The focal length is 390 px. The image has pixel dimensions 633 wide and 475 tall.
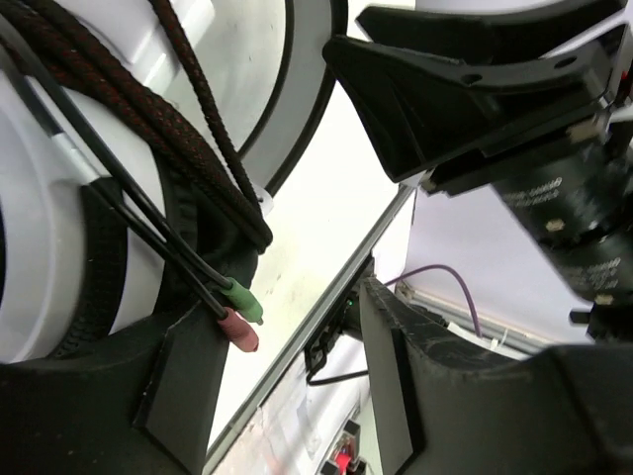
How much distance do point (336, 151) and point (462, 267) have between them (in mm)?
507

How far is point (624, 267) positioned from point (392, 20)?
176 millimetres

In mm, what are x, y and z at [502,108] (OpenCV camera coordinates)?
(80, -55, 159)

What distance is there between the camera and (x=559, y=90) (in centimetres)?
13.9

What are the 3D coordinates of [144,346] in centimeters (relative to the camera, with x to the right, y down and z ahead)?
(-3.4, 2.2, 8.0)

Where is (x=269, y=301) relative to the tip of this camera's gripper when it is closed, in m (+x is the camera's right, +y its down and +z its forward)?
(-0.034, 0.043, 0.240)

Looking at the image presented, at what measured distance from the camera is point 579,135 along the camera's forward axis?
143mm

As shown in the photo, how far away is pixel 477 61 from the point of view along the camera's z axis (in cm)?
19.8

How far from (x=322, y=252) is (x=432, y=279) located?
1.606ft

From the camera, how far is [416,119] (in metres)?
0.191

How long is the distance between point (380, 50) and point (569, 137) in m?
0.090

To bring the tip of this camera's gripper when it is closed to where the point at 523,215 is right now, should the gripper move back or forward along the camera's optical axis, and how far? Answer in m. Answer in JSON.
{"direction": "forward", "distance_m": 0.048}

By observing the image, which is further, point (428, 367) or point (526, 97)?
point (526, 97)

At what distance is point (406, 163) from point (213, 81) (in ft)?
0.418

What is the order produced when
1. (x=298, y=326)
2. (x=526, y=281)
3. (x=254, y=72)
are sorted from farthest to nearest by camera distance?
1. (x=526, y=281)
2. (x=298, y=326)
3. (x=254, y=72)

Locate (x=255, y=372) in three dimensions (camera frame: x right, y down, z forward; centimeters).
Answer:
(-5.7, 14.0, 41.4)

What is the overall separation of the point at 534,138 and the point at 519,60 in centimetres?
6.0

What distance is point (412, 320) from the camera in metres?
0.098

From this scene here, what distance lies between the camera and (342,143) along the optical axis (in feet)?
1.367

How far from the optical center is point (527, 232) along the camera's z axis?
0.684 ft

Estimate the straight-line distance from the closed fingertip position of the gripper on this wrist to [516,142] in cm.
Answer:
10.7

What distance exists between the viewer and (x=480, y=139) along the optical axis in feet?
0.544

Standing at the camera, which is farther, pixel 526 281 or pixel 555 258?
pixel 526 281

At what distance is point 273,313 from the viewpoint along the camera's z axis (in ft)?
1.325

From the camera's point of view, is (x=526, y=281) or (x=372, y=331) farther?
(x=526, y=281)

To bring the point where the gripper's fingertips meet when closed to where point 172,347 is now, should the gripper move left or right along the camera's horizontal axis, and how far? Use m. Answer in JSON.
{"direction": "left", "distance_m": 0.026}

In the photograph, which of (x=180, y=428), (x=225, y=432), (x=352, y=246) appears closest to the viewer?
(x=180, y=428)
